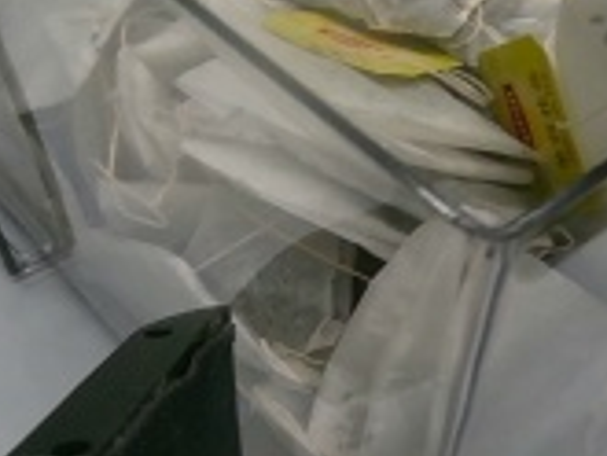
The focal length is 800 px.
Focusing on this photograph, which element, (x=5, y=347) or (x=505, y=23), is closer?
(x=505, y=23)

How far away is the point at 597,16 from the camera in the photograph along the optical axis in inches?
3.99

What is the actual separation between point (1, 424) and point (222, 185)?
74 millimetres

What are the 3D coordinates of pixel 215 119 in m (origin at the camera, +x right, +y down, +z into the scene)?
(-0.012, -0.015, 0.119)

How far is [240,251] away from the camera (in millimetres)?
121

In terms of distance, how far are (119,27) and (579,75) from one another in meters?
0.075

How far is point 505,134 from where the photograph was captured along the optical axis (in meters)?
0.132

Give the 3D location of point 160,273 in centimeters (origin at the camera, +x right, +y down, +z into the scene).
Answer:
(-2.1, 0.7, 12.3)

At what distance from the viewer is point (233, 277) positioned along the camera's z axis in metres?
0.119

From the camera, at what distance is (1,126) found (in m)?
0.161

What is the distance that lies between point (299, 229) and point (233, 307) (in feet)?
0.051

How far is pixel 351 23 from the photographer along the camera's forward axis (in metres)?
0.145

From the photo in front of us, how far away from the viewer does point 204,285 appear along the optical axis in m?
0.118

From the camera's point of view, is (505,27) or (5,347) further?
(5,347)

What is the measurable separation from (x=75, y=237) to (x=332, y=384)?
7.0 centimetres

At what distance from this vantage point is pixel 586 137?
4.41 inches

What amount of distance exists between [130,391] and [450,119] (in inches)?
2.64

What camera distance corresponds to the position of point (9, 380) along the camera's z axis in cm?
16.9

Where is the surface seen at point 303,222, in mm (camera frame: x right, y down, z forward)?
(0, -1, 122)

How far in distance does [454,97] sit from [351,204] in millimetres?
30
